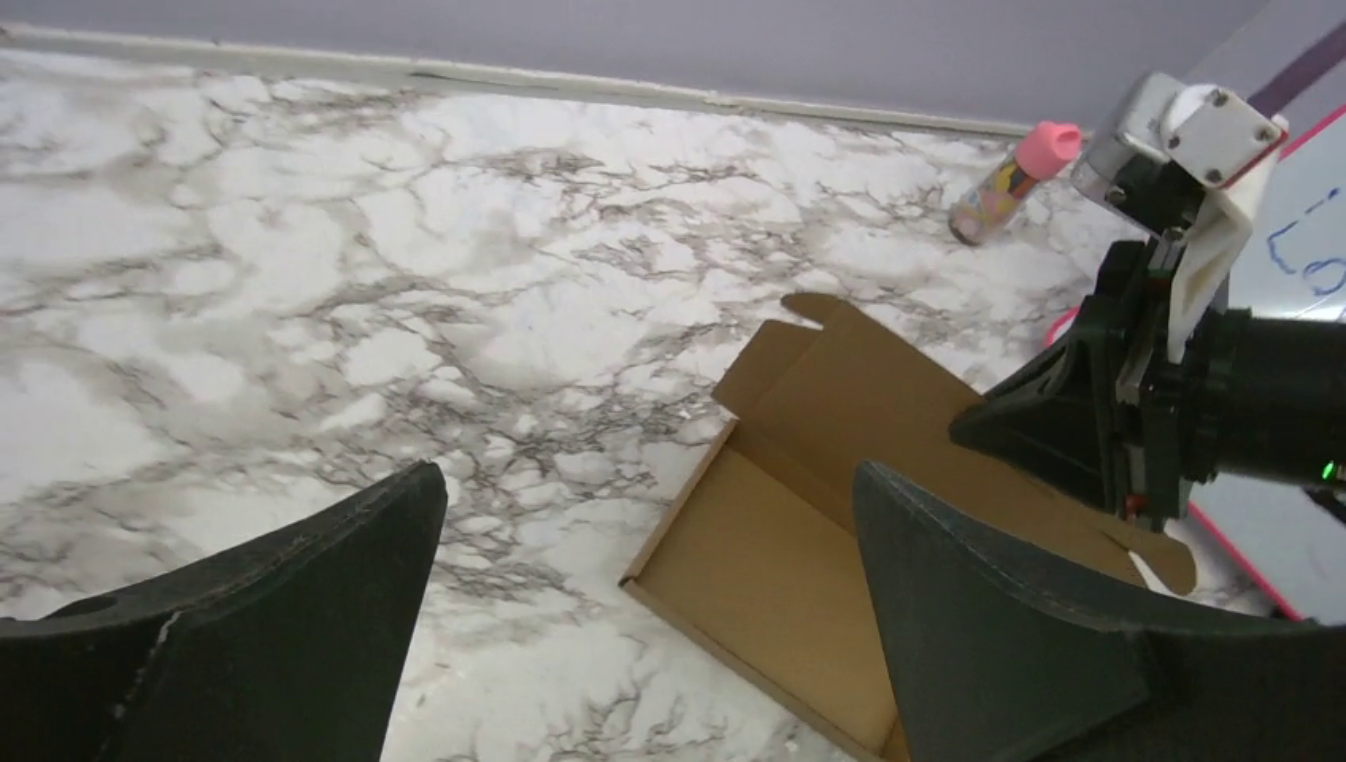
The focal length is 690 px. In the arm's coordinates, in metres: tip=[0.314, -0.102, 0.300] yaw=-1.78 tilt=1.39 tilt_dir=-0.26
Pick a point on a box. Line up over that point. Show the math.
Box: pixel (745, 572)
Going straight down, the gripper lands at: (525, 661)
Gap right in the picture ≈ 0.135 m
Gap up in the picture ≈ 0.059 m
Picture right, in the arm's axes = (cos(yaw), sin(yaw)) = (cos(-1.78), sin(-1.78)) = (-0.208, -0.978)
Picture up, in the arm's axes = (-sin(yaw), cos(yaw)) = (0.978, -0.208)
Move = gap right * picture right + gap up * picture up = 0.135 * (-0.208, -0.978) + 0.059 * (0.978, -0.208) = (0.030, -0.144) m
Target = tip + move = (0.314, -0.102) + (0.030, -0.144) = (0.344, -0.246) m
Length of the move = sqrt(0.030^2 + (-0.144)^2) = 0.147 m
Lined up already (within 0.02 m)? 0.147 >= 0.02, so no
